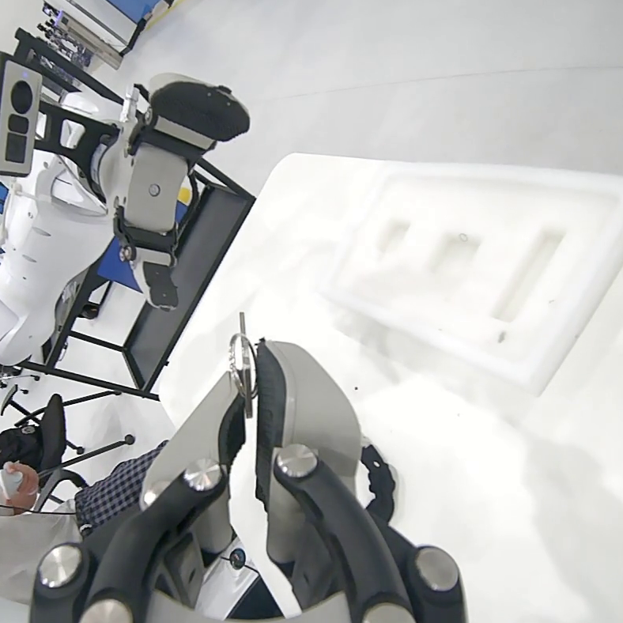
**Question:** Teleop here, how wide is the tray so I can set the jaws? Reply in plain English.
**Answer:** Close to 212 millimeters.

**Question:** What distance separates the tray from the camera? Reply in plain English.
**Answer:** It's 409 millimeters away.

